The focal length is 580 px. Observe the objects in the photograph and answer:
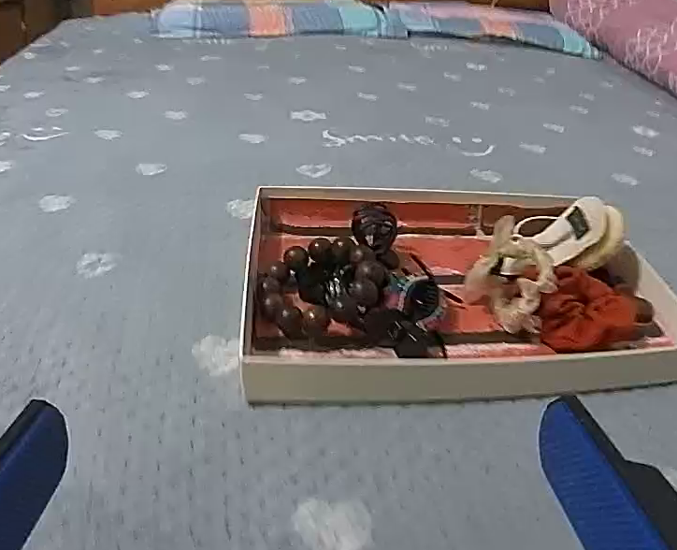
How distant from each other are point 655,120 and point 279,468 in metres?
1.013

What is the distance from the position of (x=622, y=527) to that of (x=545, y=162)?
0.717 metres

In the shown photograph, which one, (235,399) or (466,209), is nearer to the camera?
(235,399)

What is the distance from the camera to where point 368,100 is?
922 millimetres

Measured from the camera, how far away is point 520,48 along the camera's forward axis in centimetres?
149.1

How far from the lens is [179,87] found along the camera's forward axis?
95.2cm

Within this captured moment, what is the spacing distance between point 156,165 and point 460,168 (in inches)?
14.22

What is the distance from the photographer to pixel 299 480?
0.296m

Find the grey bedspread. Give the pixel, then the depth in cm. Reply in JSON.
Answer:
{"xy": [114, 303], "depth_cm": 41.0}

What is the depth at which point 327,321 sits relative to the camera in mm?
382

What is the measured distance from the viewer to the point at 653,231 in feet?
1.867

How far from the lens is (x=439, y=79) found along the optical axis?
1.100m

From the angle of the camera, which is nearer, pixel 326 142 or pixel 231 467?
pixel 231 467

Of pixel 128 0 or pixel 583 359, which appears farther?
pixel 128 0

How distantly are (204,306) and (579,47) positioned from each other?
1492mm

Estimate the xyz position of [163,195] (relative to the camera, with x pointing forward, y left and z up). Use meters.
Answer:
(0.579, 0.182, 0.083)

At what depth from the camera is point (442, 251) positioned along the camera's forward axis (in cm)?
50.4

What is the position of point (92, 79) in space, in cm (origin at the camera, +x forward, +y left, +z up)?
(98.1, 46.4, 36.7)
